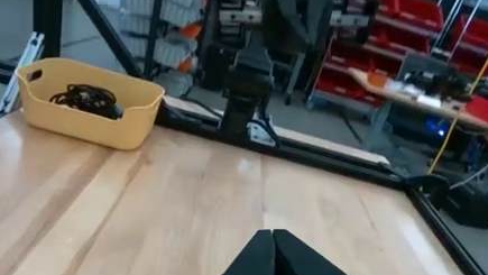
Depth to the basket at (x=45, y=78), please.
About 574 millimetres

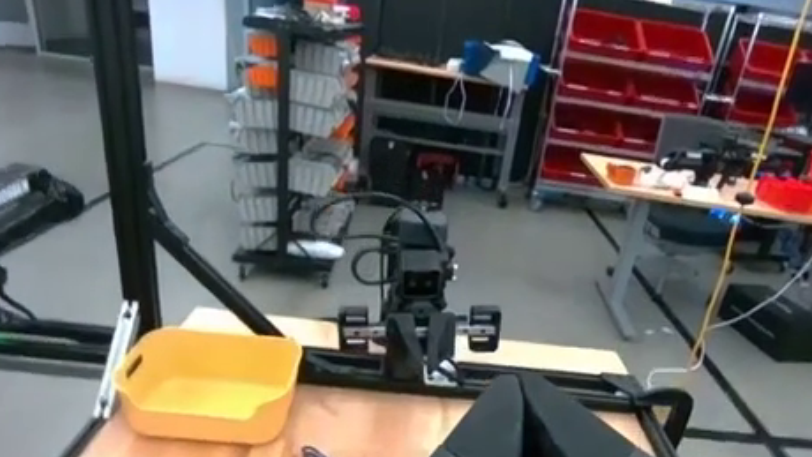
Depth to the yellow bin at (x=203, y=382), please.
About 745 millimetres

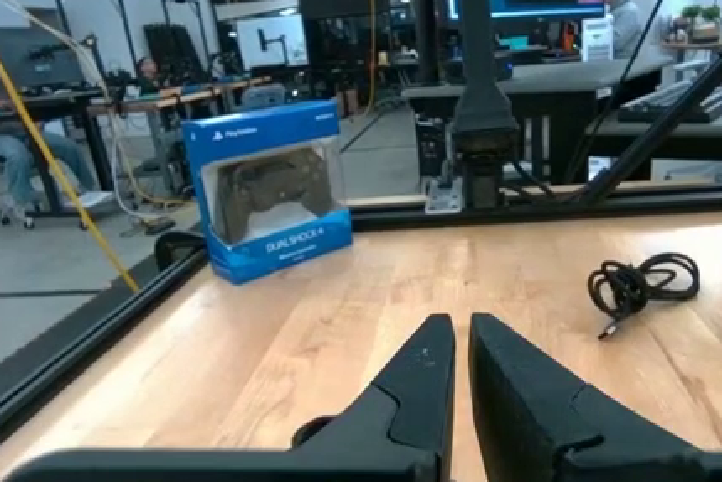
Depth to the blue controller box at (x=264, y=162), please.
About 625 millimetres

